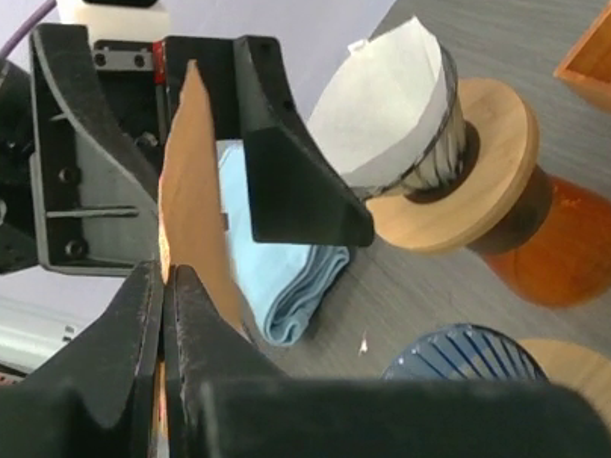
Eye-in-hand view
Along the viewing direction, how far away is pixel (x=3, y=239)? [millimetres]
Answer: around 372 mm
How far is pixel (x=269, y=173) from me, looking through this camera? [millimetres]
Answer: around 298 mm
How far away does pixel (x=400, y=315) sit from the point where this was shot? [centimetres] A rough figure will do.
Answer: around 60 cm
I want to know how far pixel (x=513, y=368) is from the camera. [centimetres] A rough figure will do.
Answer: around 28 cm
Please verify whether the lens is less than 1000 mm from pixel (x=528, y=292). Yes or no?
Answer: yes
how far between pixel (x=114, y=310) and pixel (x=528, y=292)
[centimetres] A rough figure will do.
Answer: around 43 cm
